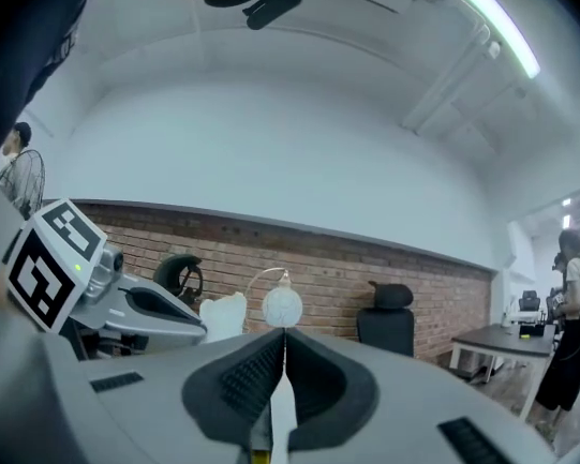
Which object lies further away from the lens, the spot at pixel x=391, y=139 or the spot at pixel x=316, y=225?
spot at pixel x=391, y=139

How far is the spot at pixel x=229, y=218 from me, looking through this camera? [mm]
953

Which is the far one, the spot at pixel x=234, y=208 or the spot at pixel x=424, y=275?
spot at pixel x=424, y=275

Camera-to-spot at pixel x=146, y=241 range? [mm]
832

